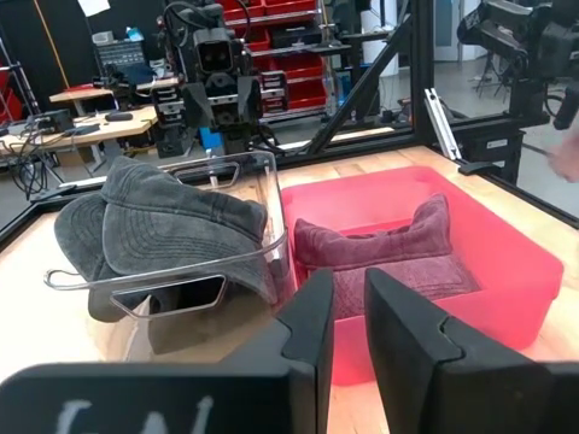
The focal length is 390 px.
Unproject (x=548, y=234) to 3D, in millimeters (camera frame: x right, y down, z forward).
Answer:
(303, 20, 435)

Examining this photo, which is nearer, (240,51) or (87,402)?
(87,402)

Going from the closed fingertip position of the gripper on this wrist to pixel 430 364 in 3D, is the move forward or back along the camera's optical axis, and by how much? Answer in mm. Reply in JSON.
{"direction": "back", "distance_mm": 48}

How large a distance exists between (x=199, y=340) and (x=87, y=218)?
0.459 ft

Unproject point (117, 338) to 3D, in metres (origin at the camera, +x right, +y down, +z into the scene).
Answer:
(-0.162, 0.115, 0.377)

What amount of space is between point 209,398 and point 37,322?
0.470m

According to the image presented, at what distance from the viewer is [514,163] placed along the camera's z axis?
82.5cm

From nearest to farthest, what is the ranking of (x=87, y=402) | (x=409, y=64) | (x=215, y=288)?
1. (x=87, y=402)
2. (x=215, y=288)
3. (x=409, y=64)

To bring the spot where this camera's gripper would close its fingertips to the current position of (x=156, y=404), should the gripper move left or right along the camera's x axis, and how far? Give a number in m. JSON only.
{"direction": "left", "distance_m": 0.029}

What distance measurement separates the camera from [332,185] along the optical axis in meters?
0.489

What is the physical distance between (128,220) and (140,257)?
1.44 inches

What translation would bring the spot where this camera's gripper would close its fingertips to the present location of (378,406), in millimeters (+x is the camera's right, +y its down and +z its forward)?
(45, 113, 160)

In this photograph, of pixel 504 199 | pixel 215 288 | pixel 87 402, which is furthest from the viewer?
pixel 504 199

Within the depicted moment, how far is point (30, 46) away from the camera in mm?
3322

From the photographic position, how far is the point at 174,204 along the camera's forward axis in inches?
13.14

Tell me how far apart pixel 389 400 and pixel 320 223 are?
42.1 centimetres

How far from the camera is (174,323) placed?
0.379 metres

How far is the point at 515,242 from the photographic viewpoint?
12.21 inches

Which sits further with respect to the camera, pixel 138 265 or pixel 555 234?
pixel 555 234

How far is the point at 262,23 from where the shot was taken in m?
3.405

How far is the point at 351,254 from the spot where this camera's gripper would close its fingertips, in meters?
0.266

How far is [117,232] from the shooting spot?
0.314 m

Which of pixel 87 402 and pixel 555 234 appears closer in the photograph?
pixel 87 402

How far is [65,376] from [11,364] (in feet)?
1.371

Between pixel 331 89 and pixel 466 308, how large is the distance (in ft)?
11.619

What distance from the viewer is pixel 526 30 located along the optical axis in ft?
2.420

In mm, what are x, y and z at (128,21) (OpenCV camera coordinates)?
(-1338, -1637, 3339)
